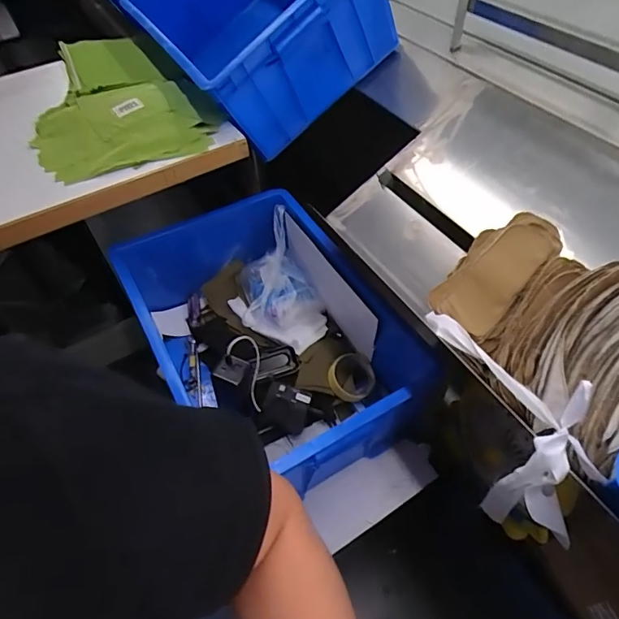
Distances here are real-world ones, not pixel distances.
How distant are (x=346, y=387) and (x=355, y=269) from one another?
0.209m

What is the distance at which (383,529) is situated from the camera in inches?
40.16

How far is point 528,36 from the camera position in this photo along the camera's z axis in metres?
0.715

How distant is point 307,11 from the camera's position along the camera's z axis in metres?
0.709

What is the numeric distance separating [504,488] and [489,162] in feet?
1.566

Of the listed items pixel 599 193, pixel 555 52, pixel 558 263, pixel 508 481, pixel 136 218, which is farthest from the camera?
pixel 136 218

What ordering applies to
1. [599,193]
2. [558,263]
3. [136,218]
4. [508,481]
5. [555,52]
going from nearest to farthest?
[508,481] → [558,263] → [599,193] → [555,52] → [136,218]

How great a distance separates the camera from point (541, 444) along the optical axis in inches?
16.42

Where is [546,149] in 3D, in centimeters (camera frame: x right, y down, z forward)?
(34.6, -23.3, 66.1)

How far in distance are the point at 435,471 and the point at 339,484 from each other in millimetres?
158

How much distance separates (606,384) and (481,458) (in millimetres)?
320

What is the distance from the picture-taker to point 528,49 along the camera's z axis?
0.727m

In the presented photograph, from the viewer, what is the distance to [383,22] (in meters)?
0.785

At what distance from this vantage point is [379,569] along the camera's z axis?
0.990 m

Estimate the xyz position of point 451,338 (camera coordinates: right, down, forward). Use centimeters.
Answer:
(16.2, 3.3, 51.7)

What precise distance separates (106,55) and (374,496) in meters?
1.021

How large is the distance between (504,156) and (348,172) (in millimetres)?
298

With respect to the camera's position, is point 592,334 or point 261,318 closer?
point 592,334

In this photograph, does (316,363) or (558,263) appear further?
(316,363)

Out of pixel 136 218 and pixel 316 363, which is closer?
pixel 316 363

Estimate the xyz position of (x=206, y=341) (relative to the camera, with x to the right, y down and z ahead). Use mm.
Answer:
(-200, 62, 879)

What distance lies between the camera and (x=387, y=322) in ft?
2.459

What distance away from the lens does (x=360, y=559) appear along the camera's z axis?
3.332 ft
